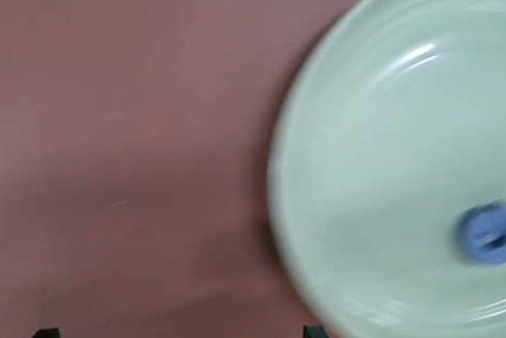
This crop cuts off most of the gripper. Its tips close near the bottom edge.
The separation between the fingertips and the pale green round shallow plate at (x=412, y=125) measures 0.148 m.
